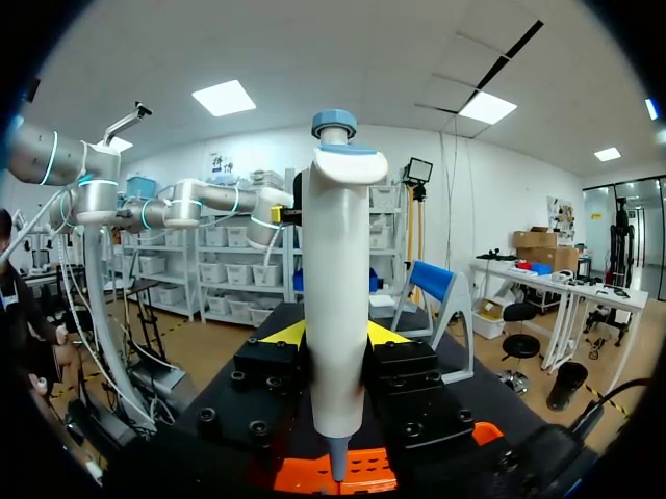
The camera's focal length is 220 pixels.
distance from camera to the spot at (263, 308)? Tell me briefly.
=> Approximately 7.5 feet.
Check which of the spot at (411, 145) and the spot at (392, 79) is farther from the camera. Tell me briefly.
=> The spot at (411, 145) sits farther back.
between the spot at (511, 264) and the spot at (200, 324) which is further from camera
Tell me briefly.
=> The farther one is the spot at (200, 324).
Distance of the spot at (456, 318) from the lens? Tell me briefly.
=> I'd say 8.3 feet.
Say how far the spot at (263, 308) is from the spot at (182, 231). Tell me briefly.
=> Close to 4.7 feet.
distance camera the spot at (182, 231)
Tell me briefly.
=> The spot at (182, 231) sits about 7.4 feet away.
